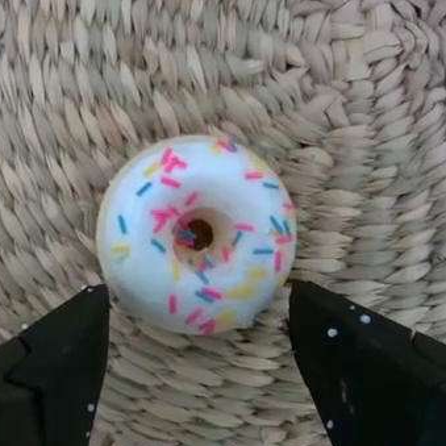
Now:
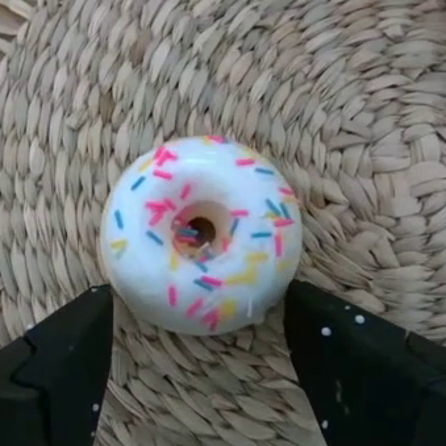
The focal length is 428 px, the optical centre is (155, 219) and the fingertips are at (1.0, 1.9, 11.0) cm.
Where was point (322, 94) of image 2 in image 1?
out of view
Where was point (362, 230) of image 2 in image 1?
[318, 94]
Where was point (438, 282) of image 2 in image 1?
[380, 140]
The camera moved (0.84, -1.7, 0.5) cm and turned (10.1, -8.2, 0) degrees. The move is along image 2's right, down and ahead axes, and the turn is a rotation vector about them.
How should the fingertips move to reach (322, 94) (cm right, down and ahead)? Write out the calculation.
In image 1: out of view, so can't triangulate
Estimated depth ≈ 11.9 cm
Right of the camera = (x - centre x) × depth / focal length = (322 - 155) × 11.9 / 428 = 4.6 cm
Down from the camera = (y - centre y) × depth / focal length = (94 - 219) × 11.9 / 428 = -3.5 cm
Offset = (right, down, depth) - fingertips = (4.6, -3.5, 11.9) - (1.0, 1.9, 11.0) = (3.6, -5.4, 0.9) cm
Would closing now pinch that exact spot? no
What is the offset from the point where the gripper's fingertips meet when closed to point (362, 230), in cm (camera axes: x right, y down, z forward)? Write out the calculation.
In image 1: (318, 94)
Lens distortion: small
Corrected for the turn = (318, 94) rotated by (-10.1, 8.2, 0) degrees = (385, 167)
Parallax in y = 167 - 230 = -63 px
Pixels from centre = 167 - 219 = -52 px
Depth = (focal length × move down - pixels from centre × move ahead) / parallax = (428 × (-1.7) - (-52) × 0.5) / (-63) = (-727.6 - (-26)) / (-63) = -701.6 / (-63) = 11.1 cm
Right of the camera = (x - centre x) × depth / focal length = (362 - 155) × 11.1 / 428 = 5.4 cm
Down from the camera = (y - centre y) × depth / focal length = (230 - 219) × 11.1 / 428 = 0.3 cm
Offset = (right, down, depth) - fingertips = (5.4, 0.3, 11.1) - (1.0, 1.9, 11.0) = (4.4, -1.6, 0.1) cm
Would closing now pinch that exact spot? maybe
